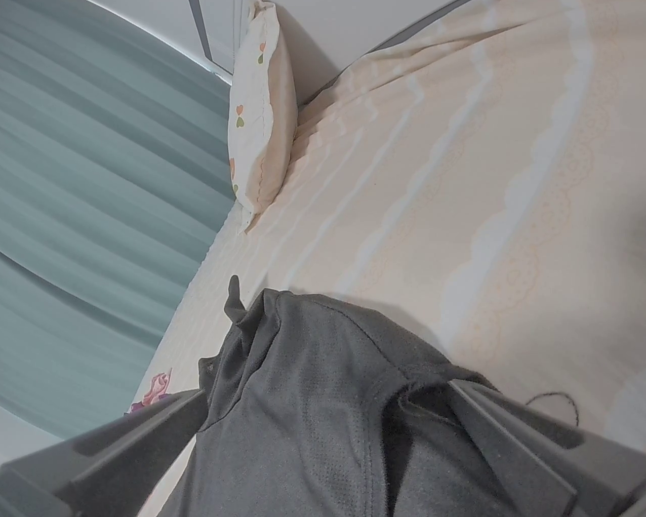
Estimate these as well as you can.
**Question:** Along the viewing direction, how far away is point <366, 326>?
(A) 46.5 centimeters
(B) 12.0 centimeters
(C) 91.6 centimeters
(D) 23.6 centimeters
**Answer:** B

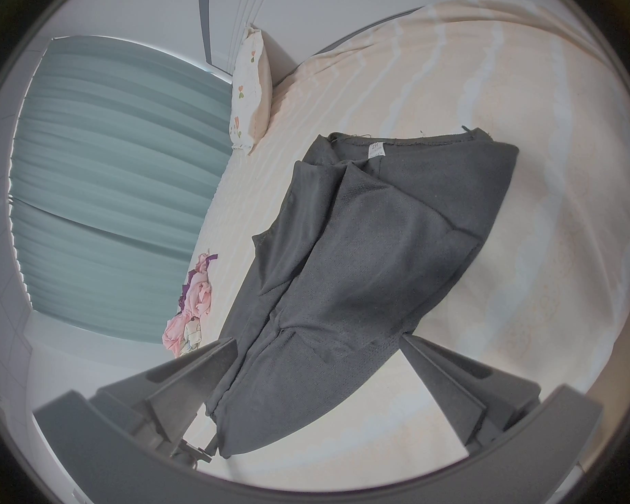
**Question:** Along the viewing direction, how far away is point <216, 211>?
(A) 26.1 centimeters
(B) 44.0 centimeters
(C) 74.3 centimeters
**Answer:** C

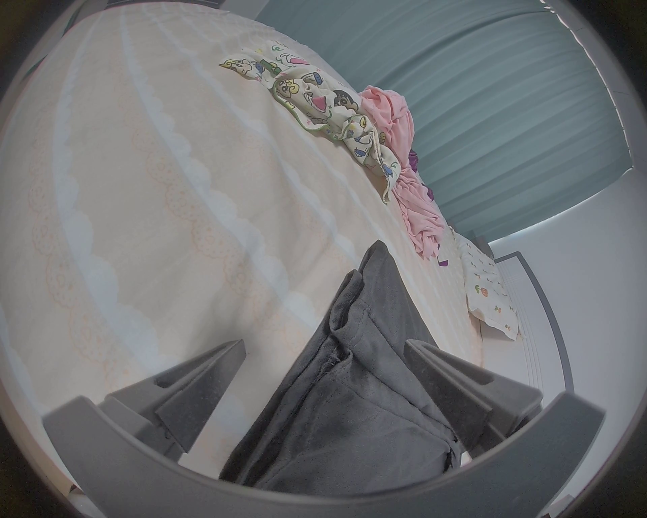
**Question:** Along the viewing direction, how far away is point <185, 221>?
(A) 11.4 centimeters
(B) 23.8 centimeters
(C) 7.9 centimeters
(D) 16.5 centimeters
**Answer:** C

